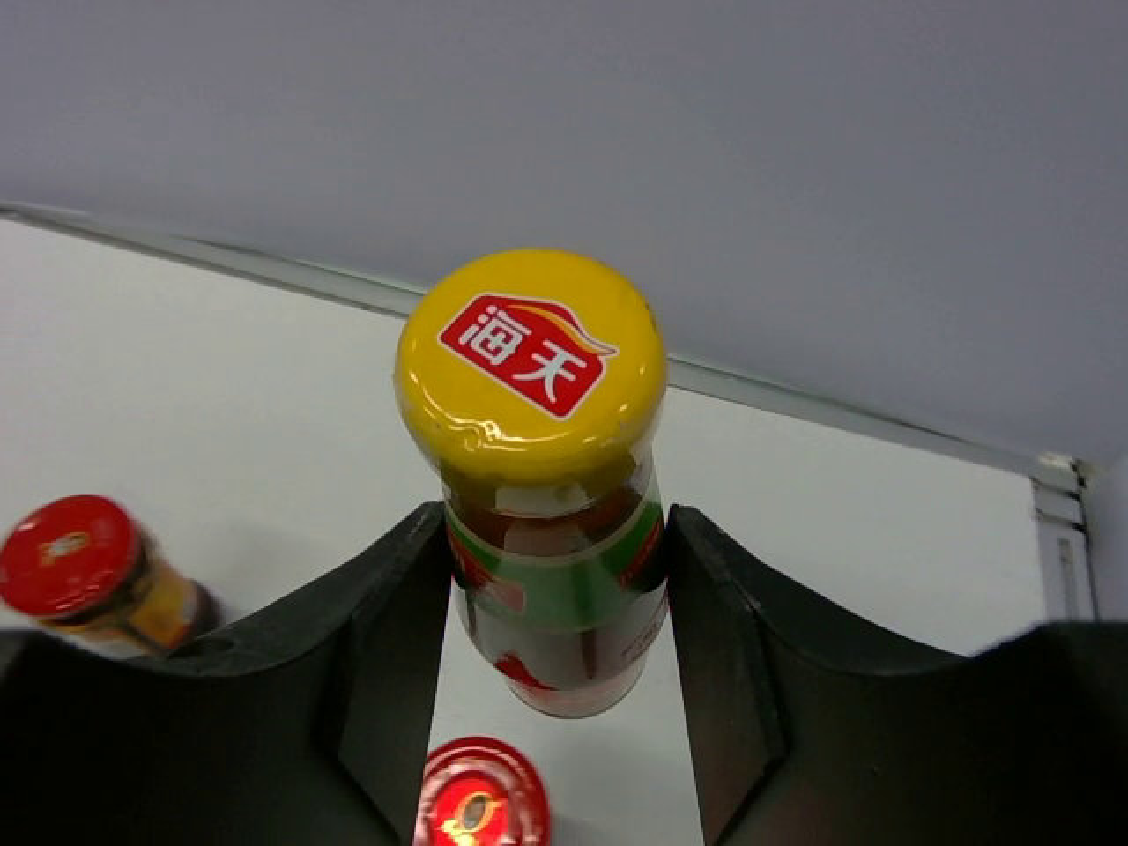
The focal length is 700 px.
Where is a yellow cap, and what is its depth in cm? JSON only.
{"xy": [531, 360], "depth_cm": 7.9}
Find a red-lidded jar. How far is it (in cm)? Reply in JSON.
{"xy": [483, 797], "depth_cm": 28.4}
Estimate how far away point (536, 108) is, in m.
0.466
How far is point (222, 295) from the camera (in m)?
0.633
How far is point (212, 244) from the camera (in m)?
0.682
